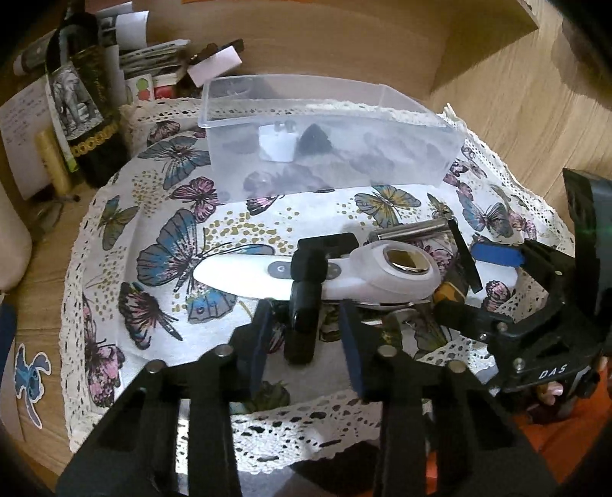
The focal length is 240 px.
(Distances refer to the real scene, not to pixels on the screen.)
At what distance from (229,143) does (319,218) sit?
0.090m

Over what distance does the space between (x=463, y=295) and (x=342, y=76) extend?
0.424 m

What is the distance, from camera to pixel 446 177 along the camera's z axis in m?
0.271

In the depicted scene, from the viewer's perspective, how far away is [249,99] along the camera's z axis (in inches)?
10.17

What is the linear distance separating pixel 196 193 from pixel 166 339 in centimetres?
12.4

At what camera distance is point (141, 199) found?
6.81 inches

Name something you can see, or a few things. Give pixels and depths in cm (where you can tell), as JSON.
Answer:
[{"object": "white charger", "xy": [277, 147], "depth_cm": 15.4}, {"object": "round table", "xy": [38, 267]}, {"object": "clear plastic box", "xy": [416, 111]}, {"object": "dark bottle", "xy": [82, 95]}]

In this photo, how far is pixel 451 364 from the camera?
63mm

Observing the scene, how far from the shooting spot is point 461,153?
0.348 m

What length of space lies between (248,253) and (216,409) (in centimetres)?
11.5

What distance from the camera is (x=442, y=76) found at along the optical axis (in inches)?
13.94

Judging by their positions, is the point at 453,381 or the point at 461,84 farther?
the point at 461,84

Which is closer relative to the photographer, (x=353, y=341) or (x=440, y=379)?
(x=440, y=379)

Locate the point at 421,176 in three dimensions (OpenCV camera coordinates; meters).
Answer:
(0.128, -0.078, 0.231)

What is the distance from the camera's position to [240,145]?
143 millimetres

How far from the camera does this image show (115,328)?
9.7cm

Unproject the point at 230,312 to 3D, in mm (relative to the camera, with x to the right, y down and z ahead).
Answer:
(-44, 38, 129)

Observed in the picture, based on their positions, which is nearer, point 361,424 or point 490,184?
point 361,424
